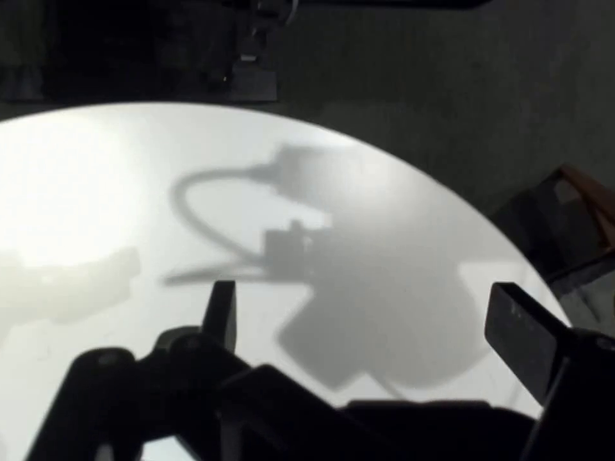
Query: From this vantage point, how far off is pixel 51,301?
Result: The depth is 15.5 in.
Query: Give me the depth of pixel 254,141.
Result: 16.8 in.
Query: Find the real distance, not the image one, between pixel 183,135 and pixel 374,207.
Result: ~7.5 in
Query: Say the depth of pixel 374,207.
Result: Close to 18.1 in.
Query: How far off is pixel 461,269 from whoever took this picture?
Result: Approximately 19.3 in.
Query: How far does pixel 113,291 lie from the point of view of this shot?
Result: Maybe 16.0 in.
